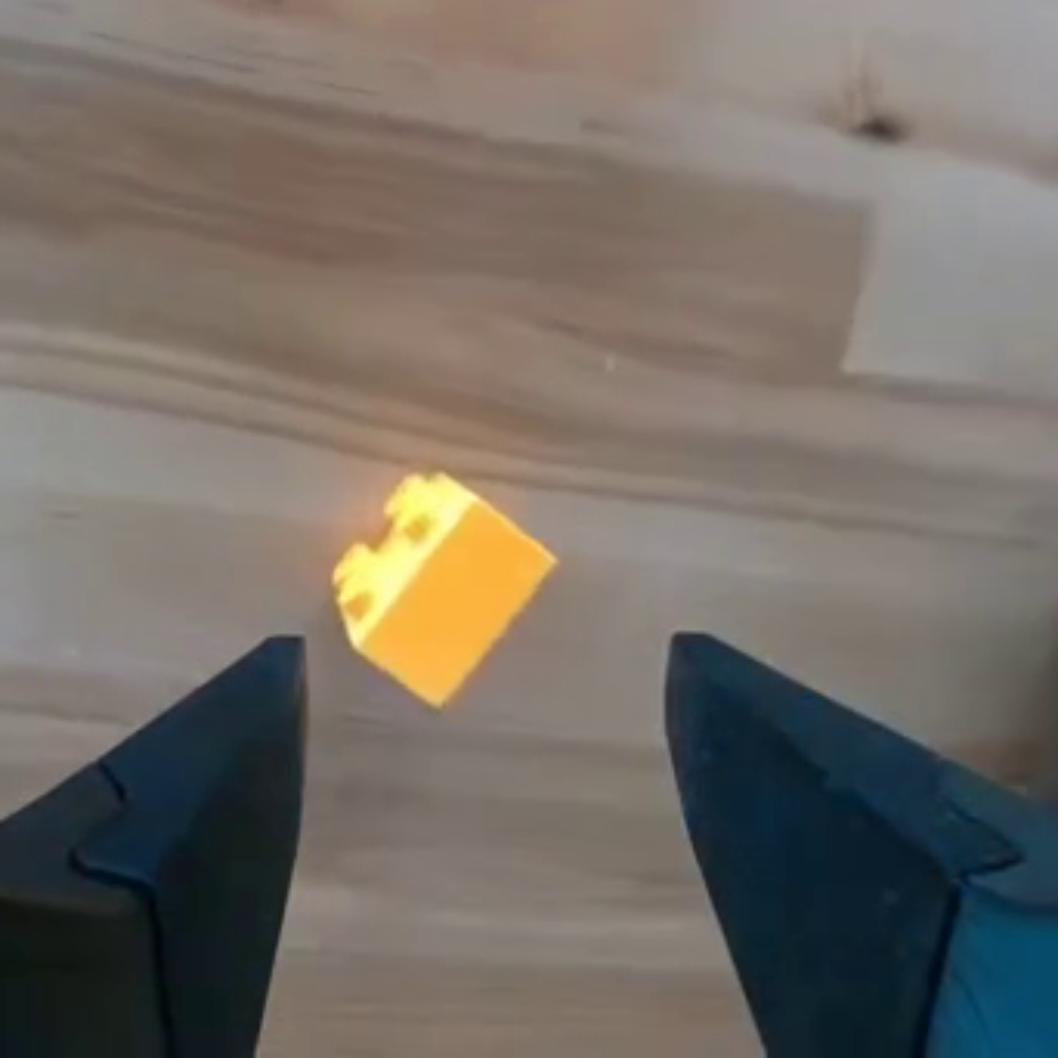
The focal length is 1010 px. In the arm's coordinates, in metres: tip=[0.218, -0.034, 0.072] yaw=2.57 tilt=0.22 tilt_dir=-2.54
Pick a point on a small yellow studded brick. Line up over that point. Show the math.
Small yellow studded brick: at (434, 589)
Going straight down, the gripper lands at: (439, 563)
Offset right in the picture ≈ -0.001 m
Offset up in the picture ≈ -0.004 m
Picture right, in the arm's axes = (cos(yaw), sin(yaw)) = (cos(2.57), sin(2.57)) = (-0.841, 0.541)
Picture up, in the arm's axes = (-sin(yaw), cos(yaw)) = (-0.541, -0.841)
Move = offset right × picture right + offset up × picture up = -0.001 × (-0.841, 0.541) + (-0.004) × (-0.541, -0.841) = (0.003, 0.003) m
Goal = tip + move = (0.218, -0.034) + (0.003, 0.003) = (0.221, -0.031) m
Distance to move = √(0.003² + 0.003²) = 0.004 m
Lined up before the move (within 0.02 m)? 0.004 < 0.02, so yes
